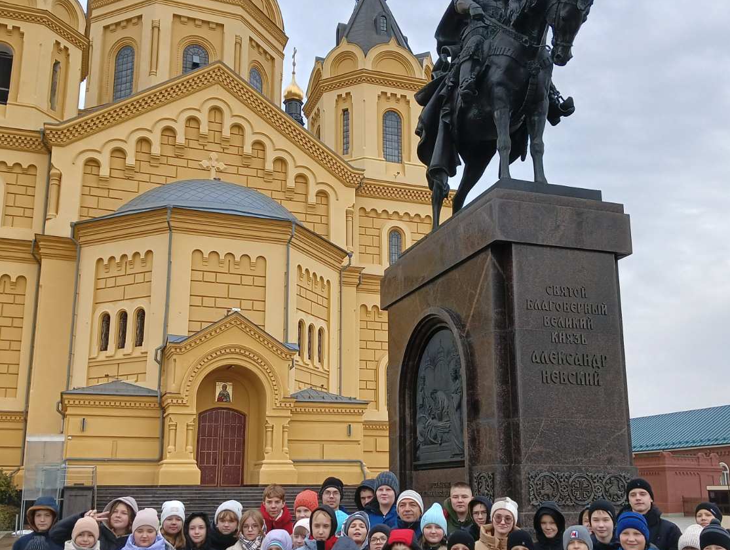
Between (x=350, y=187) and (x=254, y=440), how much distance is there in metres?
11.4

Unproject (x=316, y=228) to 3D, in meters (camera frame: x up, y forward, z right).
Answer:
(1.72, 29.37, -1.78)

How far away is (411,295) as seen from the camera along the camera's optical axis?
8.39 meters

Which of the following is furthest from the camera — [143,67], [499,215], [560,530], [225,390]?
[143,67]

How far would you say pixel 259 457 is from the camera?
22836 millimetres

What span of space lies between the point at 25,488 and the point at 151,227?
8.46 m

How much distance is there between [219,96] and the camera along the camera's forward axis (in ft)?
94.9

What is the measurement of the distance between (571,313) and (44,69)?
26.5 metres

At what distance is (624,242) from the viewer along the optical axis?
22.6 ft

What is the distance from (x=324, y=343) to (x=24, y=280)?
10.1 meters

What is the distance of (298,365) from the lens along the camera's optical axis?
82.2 feet

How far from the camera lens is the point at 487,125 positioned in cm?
795

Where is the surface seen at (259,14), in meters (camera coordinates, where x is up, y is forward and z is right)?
(11.08, 34.08, -4.50)

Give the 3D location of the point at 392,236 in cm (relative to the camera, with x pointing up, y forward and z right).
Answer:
(151, 3169, 110)

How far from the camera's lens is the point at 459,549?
4490 millimetres

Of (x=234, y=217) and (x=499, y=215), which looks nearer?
(x=499, y=215)

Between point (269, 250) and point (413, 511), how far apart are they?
1990 cm

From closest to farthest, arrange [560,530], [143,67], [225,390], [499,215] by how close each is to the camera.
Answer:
[560,530] < [499,215] < [225,390] < [143,67]

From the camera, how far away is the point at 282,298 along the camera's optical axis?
81.6ft

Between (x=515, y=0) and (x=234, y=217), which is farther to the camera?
(x=234, y=217)

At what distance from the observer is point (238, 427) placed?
23.3 m

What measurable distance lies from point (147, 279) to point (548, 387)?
19.5 metres
